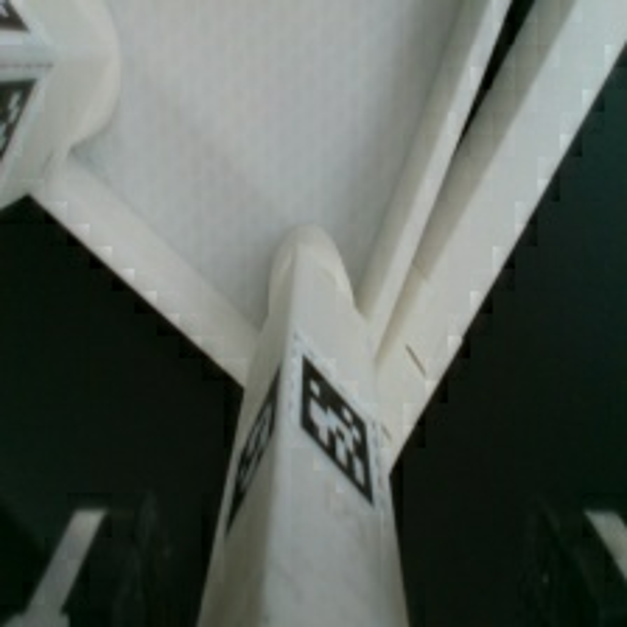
Question: is the surface at (295, 256) further away than 100 mm from cam
[A] Yes [B] No
Answer: A

Question: is the surface at (356, 575) further away than 70 mm from cam
[A] Yes [B] No
Answer: A

Question: is the surface at (370, 393) further away than 200 mm from cam
[A] Yes [B] No
Answer: B

